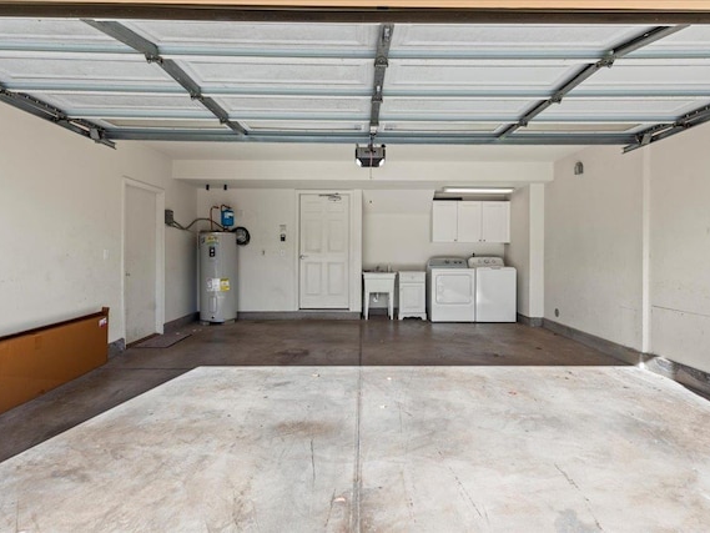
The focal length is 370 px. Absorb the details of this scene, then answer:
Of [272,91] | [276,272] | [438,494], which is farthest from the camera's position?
[276,272]

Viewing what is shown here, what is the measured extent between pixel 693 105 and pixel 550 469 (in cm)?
288

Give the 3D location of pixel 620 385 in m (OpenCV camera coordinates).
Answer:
(2.29, 1.02, 3.10)

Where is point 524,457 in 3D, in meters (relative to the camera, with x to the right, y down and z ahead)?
(0.95, 1.07, 2.03)

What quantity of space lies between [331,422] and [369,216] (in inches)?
189

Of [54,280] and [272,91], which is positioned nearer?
[272,91]

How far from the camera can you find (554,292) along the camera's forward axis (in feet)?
17.2

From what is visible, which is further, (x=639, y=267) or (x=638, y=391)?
(x=639, y=267)

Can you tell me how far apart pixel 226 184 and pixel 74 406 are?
3.86 m

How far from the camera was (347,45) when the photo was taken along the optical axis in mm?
1981

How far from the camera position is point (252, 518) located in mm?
1605

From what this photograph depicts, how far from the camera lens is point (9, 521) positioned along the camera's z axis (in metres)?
1.61

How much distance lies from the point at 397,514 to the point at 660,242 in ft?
11.3

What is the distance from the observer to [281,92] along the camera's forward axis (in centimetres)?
255

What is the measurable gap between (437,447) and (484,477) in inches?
13.5

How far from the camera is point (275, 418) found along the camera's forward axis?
8.31 feet

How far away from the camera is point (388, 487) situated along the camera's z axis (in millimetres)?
1795

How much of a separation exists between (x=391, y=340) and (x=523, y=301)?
2524 mm

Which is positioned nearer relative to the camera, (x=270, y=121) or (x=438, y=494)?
(x=438, y=494)

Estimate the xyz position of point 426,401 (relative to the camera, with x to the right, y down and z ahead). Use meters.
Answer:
(0.55, 1.04, 2.80)

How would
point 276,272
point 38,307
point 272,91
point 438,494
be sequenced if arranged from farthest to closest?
point 276,272 > point 38,307 > point 272,91 > point 438,494

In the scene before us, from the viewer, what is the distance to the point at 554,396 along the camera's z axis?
2.88m

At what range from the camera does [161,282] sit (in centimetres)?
502
